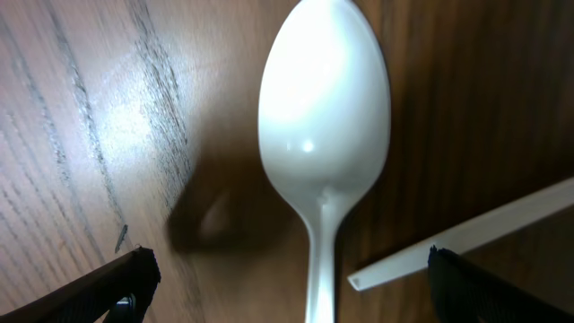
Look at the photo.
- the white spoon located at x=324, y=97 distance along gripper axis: 0.4 inches
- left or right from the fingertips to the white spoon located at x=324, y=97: right
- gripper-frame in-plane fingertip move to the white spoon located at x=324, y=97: right: 0.4 inches, up: 2.1 inches
